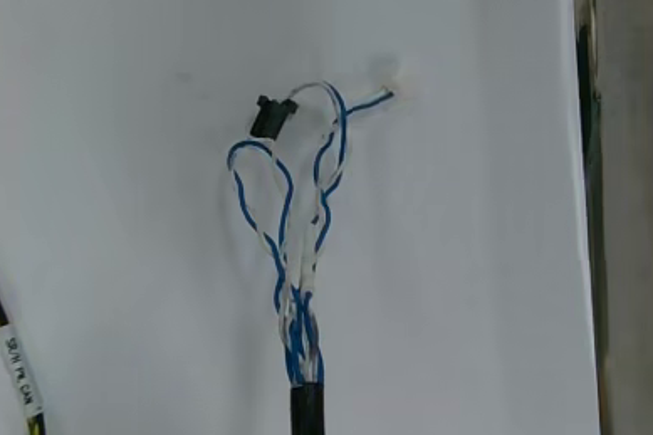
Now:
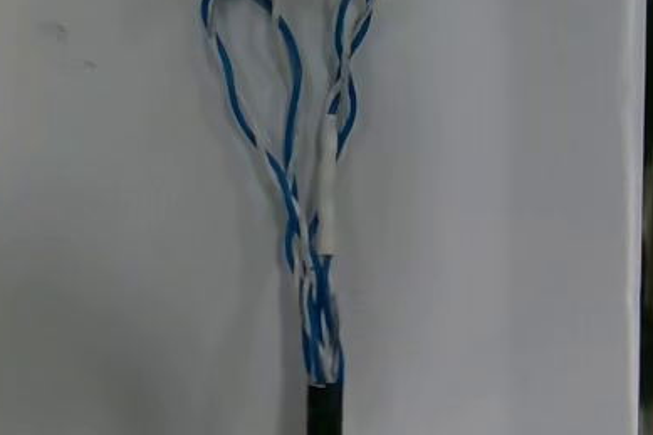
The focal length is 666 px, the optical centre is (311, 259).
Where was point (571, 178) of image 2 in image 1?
[536, 163]
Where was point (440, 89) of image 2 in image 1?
[439, 105]
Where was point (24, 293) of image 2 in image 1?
[172, 245]
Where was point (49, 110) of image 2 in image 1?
[188, 128]
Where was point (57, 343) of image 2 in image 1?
[192, 278]
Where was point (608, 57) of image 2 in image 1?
[557, 79]
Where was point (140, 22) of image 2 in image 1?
[243, 72]
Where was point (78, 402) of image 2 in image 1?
[205, 317]
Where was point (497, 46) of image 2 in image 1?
[477, 75]
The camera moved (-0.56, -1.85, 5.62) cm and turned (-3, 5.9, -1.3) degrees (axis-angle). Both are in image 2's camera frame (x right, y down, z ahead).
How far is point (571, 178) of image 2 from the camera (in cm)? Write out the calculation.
Same point in image 1: (536, 163)
Lens distortion: small
With the camera's turn undone = (536, 163) rotated by (3, -5.9, 1.3) degrees = (466, 135)
Parallax in x = 466 - 571 = -105 px
Pixels from centre = 466 - 311 = 155 px
Depth = (focal length * move right - pixels from centre * move ahead) / parallax = (666 * (-0.56) - 155 * 5.62) / (-105) = (-372.96 - 871.1) / (-105) = -1244.06 / (-105) = 11.8 cm
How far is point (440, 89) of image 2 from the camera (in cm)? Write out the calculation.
Same point in image 1: (439, 105)
Lens distortion: small
With the camera's turn undone = (439, 105) rotated by (3, -5.9, 1.3) degrees = (374, 72)
Parallax in x = 374 - 440 = -66 px
Pixels from centre = 374 - 311 = 63 px
Depth = (focal length * move right - pixels from centre * move ahead) / parallax = (666 * (-0.56) - 63 * 5.62) / (-66) = (-372.96 - 354.06) / (-66) = -727.02 / (-66) = 11.0 cm
